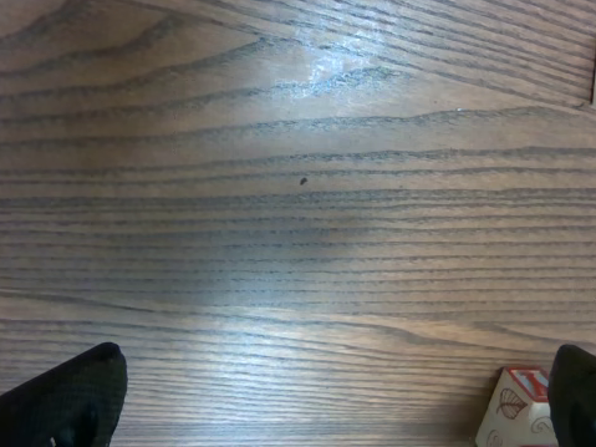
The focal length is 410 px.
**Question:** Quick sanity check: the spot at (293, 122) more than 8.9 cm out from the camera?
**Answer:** yes

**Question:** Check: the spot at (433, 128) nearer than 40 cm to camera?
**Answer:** yes

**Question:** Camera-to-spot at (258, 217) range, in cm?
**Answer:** about 18.2 cm

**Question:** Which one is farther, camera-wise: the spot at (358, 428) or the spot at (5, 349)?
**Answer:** the spot at (358, 428)

